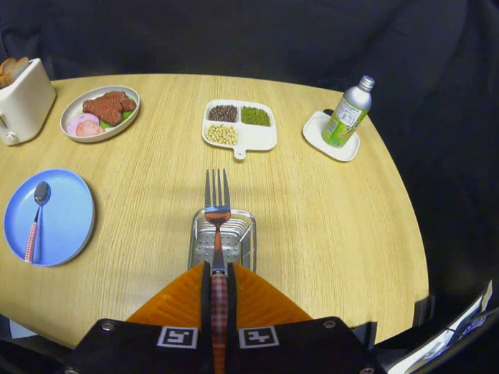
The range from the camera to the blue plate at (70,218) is 342 mm.
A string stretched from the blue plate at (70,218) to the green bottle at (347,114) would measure 546 mm.
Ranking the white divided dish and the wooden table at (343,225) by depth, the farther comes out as the white divided dish.
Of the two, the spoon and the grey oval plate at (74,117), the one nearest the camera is the spoon.
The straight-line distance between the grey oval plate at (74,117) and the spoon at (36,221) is 306 mm.
